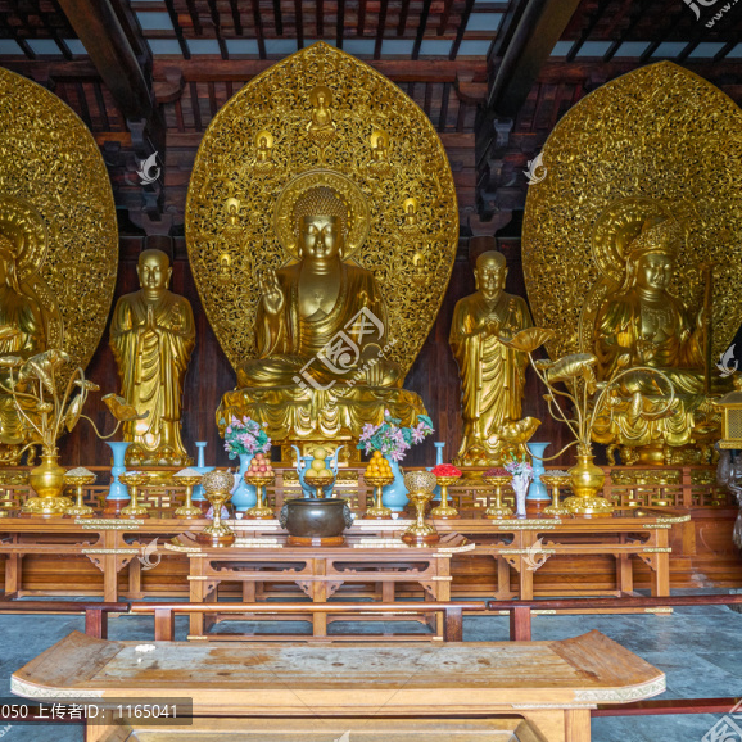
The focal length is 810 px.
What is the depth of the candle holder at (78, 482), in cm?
439.1
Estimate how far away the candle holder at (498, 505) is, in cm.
418.0
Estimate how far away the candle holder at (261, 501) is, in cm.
432.8
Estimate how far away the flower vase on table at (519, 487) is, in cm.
420.7
